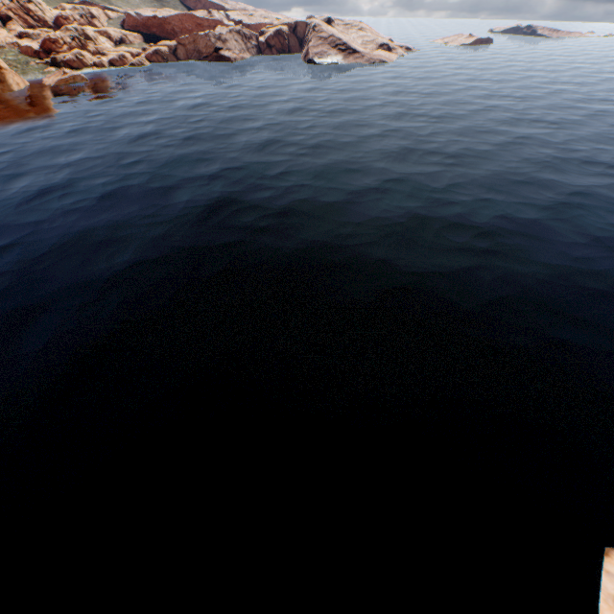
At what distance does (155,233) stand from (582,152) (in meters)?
57.4

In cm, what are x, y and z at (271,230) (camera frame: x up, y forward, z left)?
(713, 2870, 327)

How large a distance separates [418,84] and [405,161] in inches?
2148

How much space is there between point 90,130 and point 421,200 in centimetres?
5366

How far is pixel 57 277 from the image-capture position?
23797mm

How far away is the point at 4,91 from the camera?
230 feet

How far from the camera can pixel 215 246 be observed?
26.9 m

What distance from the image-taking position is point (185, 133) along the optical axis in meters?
49.2

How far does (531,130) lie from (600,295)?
42990 mm

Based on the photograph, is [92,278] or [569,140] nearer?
[92,278]

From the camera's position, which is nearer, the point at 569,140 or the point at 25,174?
the point at 25,174

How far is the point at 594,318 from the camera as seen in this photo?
20844 millimetres

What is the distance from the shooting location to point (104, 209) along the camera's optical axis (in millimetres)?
31516

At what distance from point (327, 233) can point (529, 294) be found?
16.6 metres

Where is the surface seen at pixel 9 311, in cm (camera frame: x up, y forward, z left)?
(-30, 2120, 2057)

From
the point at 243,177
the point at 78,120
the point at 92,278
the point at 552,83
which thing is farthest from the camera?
the point at 552,83

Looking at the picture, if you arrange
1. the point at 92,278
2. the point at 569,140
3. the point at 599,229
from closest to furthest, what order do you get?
the point at 92,278, the point at 599,229, the point at 569,140

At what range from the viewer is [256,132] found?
49.8 meters

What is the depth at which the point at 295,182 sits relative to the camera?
119 ft

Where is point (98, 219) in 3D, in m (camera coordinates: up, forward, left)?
(8.61, 30.12, 20.48)

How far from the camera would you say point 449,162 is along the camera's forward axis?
40.8 metres

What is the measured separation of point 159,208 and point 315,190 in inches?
657

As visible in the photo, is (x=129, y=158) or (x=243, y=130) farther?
(x=243, y=130)
